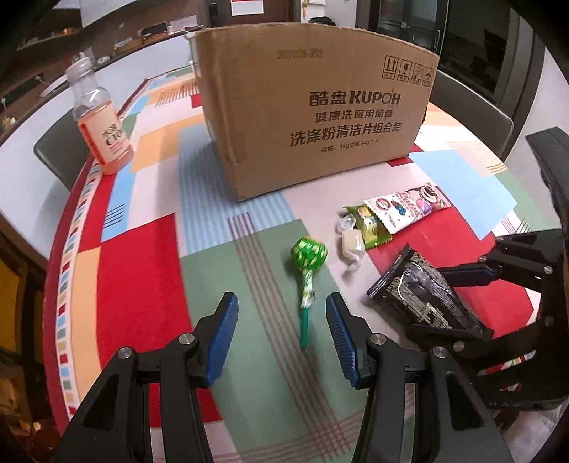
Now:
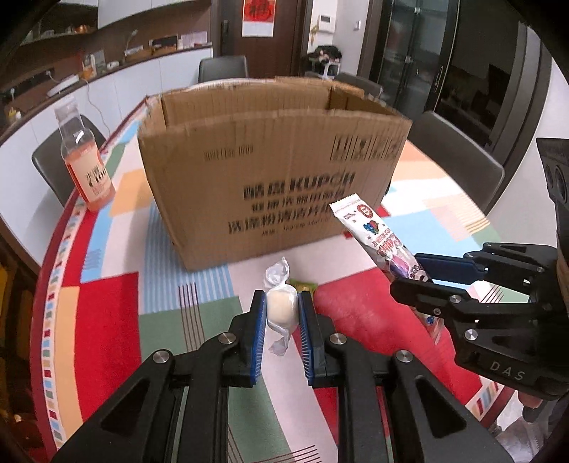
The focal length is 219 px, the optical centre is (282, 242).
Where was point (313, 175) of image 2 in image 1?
[368, 90]
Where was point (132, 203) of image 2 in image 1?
[156, 157]
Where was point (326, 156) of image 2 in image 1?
[379, 73]
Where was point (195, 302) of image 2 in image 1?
[251, 231]
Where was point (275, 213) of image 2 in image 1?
[335, 126]
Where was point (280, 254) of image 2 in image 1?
[334, 179]
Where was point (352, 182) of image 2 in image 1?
[398, 103]
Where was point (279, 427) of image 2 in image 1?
hidden
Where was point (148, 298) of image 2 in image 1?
[191, 237]
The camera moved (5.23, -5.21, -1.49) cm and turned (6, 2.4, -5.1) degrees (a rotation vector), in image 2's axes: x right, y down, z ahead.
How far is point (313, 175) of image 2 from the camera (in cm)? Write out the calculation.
Same point in image 1: (368, 90)
Lens distortion: too large to triangulate
Estimated depth ≈ 17.2 cm
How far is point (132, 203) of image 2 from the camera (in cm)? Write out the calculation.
Same point in image 1: (156, 157)
Lens distortion: too large to triangulate
Estimated depth ≈ 28.1 cm
